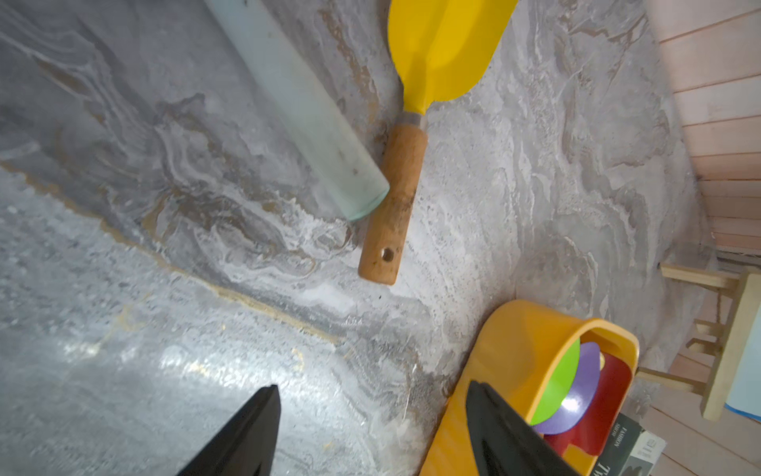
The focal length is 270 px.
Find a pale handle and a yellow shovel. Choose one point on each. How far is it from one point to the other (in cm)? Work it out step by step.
Pale handle: pixel (408, 139), depth ≈ 13.8 cm
Yellow shovel: pixel (445, 35), depth ≈ 14.7 cm
Difference across the image ≈ 6.2 cm
Depth difference = 14.7 − 13.8 = 0.9 cm
Distance = √(difference across the image² + depth difference²) = √(6.2² + 0.9²) = 6.3 cm
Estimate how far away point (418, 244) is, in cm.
18.1
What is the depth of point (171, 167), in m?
0.113
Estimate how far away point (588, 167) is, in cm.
24.9
